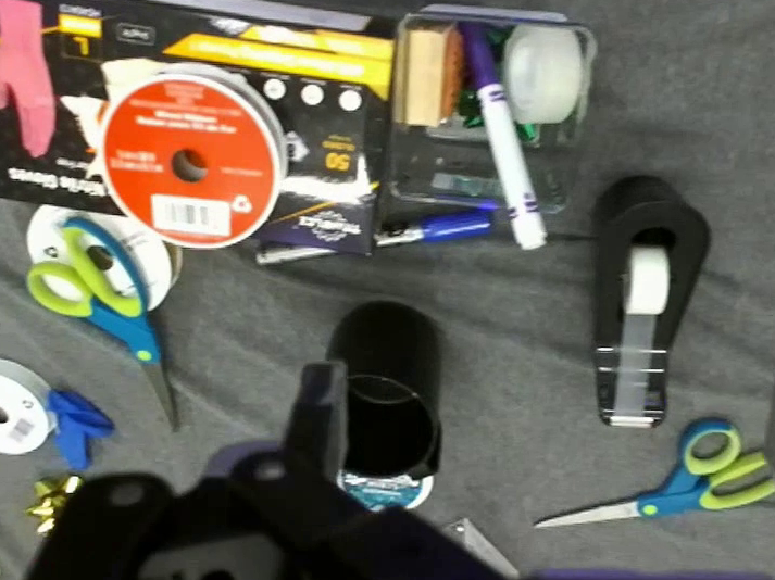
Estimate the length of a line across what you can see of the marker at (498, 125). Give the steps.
Real size: about 13.3 cm
Endpoints: (468, 22), (534, 248)
Size in pixels = sqrt((534 - 468)^2 + (248 - 22)^2) = 235 px
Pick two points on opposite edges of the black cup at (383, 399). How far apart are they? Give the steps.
Real size: about 12.0 cm
Endpoints: (382, 302), (385, 477)
Size in pixels = sqrt((385 - 382)^2 + (477 - 302)^2) = 175 px
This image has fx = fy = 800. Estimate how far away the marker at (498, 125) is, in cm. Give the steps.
Depth = focal length * real size / size in pixels = 800 * 13.3 / 235 = 45.3 cm
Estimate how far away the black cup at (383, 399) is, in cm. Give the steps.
Depth = focal length * real size / size in pixels = 800 * 12.0 / 175 = 54.9 cm
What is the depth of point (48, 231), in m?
0.55
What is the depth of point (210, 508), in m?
0.11
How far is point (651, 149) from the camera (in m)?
0.49
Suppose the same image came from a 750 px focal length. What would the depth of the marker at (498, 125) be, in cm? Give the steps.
Depth = focal length * real size / size in pixels = 750 * 13.3 / 235 = 42.4 cm
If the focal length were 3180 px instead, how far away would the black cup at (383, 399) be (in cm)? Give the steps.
Depth = focal length * real size / size in pixels = 3180 * 12.0 / 175 = 218.1 cm
